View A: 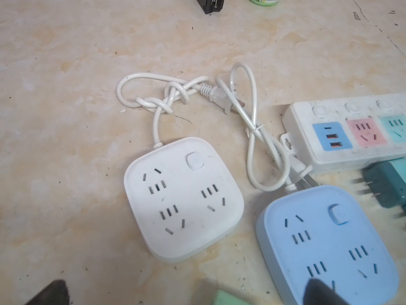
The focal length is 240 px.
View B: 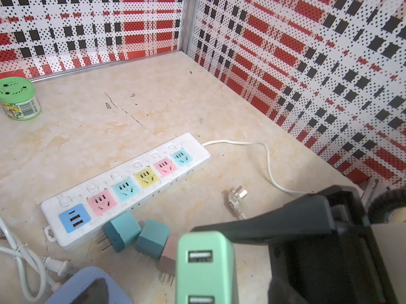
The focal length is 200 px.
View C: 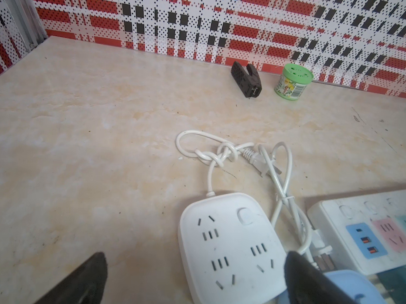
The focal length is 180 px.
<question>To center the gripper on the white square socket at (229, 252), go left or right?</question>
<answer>right</answer>
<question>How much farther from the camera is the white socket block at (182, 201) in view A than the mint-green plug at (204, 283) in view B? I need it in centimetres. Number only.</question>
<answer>13</answer>
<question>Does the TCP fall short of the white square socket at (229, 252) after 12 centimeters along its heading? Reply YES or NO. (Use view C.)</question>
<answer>NO</answer>
